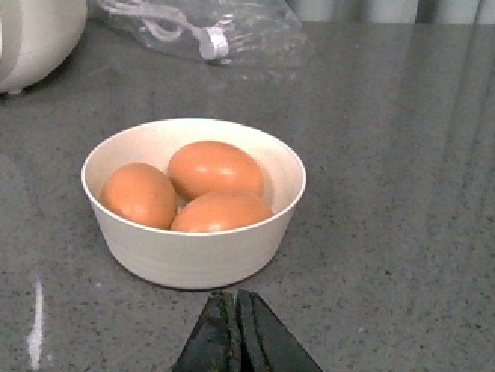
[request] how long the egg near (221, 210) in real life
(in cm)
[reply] The physical length of the egg near (221, 210) comes to roughly 4.7 centimetres.
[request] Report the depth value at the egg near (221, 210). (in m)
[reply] The depth of the egg near (221, 210) is 0.294 metres.
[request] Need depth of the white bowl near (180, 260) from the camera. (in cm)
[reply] The white bowl near (180, 260) is at a depth of 28.6 centimetres.
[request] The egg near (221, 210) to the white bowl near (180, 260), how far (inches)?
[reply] A string stretched from the egg near (221, 210) to the white bowl near (180, 260) would measure 1.2 inches.
